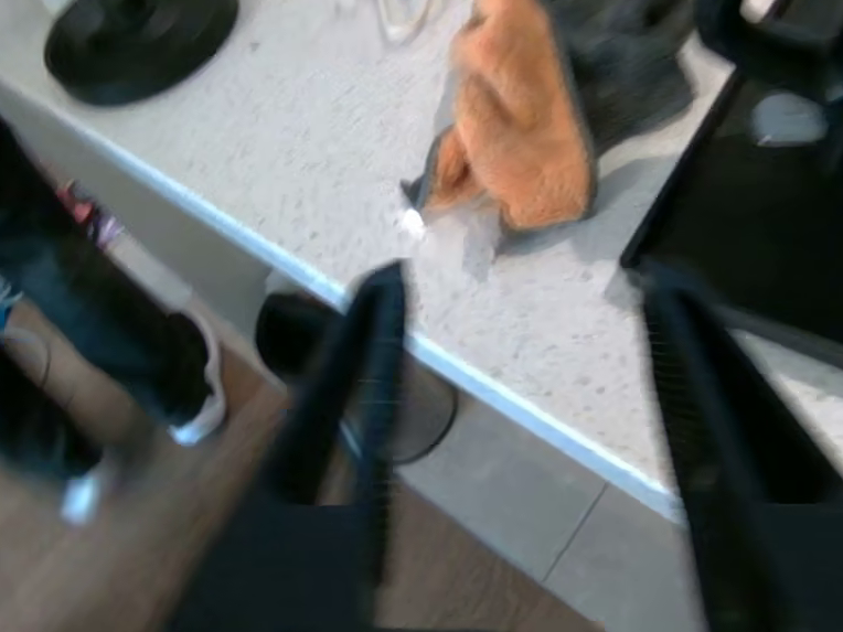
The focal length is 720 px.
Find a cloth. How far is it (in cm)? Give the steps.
Position in the image: (574, 34)
Edge pixels: (451, 57), (664, 123)
Span in pixels = sqrt((664 - 451)^2 + (123 - 57)^2) = 223 px
True span: about 10.7 cm
Distance = focal length * true span / span in pixels = 720 * 10.7 / 223 = 34.5 cm
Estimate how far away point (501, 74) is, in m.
0.321
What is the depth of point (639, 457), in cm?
28.5
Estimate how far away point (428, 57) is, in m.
0.405
